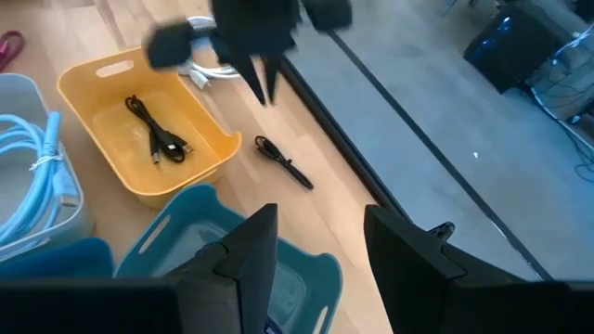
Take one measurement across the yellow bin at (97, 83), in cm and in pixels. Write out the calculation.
Real size ≈ 14.9 cm
Opposite edges: (107, 160), (181, 82)
Size in the image = √((181 − 107)² + (160 − 82)²) = 108 px
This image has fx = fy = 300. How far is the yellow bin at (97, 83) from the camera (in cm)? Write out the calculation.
Distance from the camera = focal length × real size ÷ size in the image = 300 × 14.9 ÷ 108 = 41.4 cm
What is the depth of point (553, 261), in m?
1.650
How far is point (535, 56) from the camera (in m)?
2.112
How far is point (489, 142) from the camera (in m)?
2.006
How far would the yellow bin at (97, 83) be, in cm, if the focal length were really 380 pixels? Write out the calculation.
Distance from the camera = focal length × real size ÷ size in the image = 380 × 14.9 ÷ 108 = 52.4 cm
